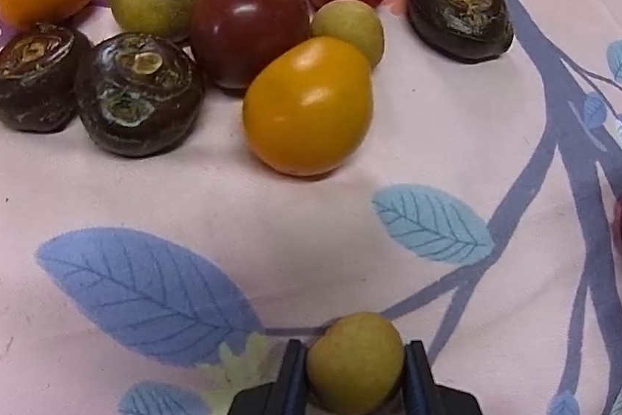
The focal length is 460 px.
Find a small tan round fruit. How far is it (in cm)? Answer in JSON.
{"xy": [354, 363], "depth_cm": 10.7}
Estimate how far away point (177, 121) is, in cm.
12.7
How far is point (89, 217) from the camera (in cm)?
12.5
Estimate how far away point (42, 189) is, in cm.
12.4
